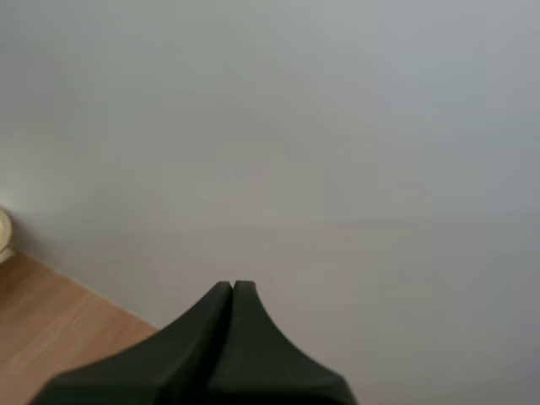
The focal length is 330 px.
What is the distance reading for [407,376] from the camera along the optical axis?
451mm

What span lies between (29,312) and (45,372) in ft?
0.35

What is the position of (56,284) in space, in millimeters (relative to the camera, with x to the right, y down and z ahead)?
(-386, 142, 581)

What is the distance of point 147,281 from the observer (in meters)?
0.47

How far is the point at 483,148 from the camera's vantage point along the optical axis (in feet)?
0.97

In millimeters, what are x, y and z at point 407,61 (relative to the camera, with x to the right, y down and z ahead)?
(115, -123, 276)

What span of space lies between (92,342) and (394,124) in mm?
561

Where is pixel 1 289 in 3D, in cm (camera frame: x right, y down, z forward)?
(-44.7, 13.9, 53.4)

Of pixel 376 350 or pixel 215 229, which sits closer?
pixel 215 229

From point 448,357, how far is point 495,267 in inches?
5.92

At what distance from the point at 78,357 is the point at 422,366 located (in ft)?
1.69

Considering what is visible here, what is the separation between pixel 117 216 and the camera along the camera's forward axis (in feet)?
1.39

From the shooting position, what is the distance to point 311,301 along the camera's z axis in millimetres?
422

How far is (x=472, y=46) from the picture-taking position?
262 millimetres

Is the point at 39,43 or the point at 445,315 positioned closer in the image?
the point at 39,43

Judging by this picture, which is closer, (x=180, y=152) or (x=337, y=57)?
(x=337, y=57)

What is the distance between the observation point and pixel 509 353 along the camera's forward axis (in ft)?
1.31

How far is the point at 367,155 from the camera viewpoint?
1.053 feet

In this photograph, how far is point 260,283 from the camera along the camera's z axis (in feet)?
1.40

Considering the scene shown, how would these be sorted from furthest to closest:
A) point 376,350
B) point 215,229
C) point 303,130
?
point 376,350, point 215,229, point 303,130

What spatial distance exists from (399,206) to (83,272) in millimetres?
453

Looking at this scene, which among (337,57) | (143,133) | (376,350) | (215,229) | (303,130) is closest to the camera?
(337,57)

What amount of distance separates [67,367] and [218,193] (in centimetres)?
38.0
